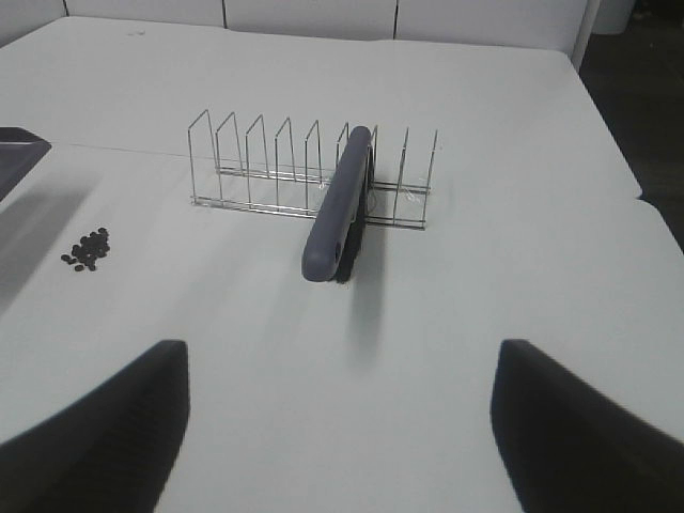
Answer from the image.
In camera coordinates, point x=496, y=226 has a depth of 65.8 cm.
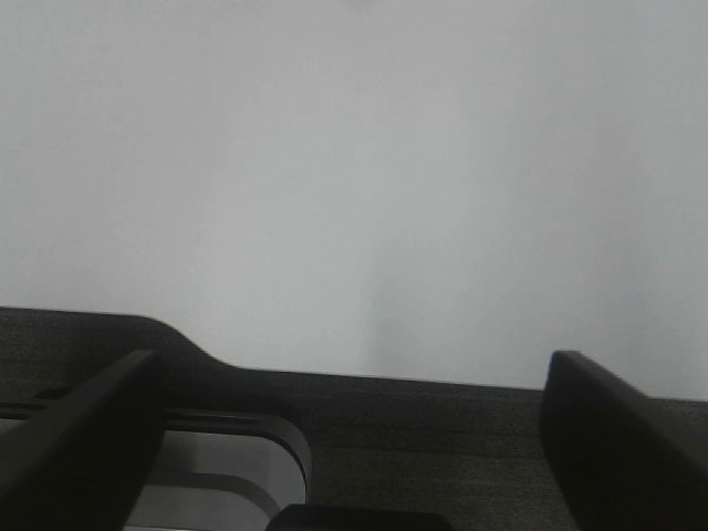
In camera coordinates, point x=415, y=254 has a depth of 30.7 cm.
